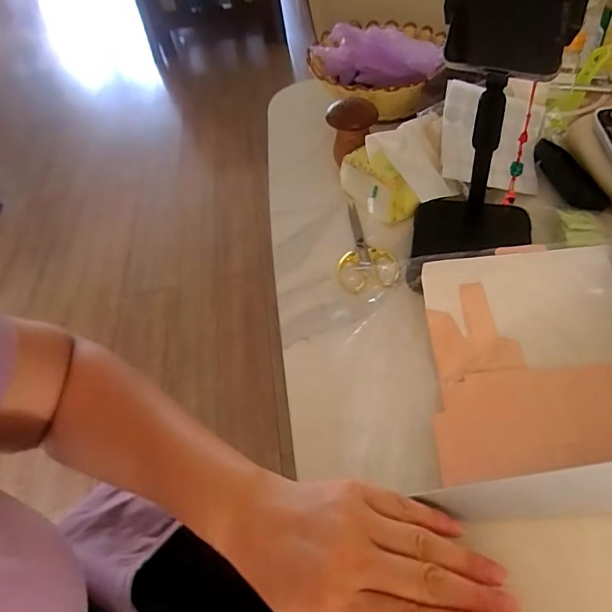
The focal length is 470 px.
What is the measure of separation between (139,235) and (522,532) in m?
1.757

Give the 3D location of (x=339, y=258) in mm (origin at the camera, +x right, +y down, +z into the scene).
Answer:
(37, -53, 497)

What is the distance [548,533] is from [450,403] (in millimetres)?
105

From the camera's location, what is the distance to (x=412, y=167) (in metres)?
0.466

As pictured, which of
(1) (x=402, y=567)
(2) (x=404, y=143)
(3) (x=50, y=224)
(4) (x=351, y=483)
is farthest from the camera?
(3) (x=50, y=224)

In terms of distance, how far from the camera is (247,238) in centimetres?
159.1

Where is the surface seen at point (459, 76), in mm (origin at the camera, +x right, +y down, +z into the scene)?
(167, -250, 470)

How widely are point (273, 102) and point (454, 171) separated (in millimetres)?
333

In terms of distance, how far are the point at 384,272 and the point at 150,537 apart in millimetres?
343

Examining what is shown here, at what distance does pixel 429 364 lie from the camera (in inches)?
15.16

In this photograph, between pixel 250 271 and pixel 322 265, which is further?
pixel 250 271

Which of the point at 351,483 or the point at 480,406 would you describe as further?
the point at 480,406

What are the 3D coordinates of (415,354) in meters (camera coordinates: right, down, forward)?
(0.093, 0.039, 0.394)

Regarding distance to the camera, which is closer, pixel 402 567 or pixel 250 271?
pixel 402 567

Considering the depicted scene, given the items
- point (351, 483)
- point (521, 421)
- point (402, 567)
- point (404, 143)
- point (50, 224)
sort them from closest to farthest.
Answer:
point (402, 567), point (351, 483), point (521, 421), point (404, 143), point (50, 224)

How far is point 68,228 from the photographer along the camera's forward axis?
202.5 cm

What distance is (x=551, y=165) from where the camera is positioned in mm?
511

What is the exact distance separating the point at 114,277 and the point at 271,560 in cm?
162.8

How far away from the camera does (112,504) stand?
52.5 centimetres

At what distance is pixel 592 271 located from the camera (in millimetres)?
399

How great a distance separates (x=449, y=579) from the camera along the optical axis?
27.1 cm

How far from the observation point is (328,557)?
0.279 meters

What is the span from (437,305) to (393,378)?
2.94 inches
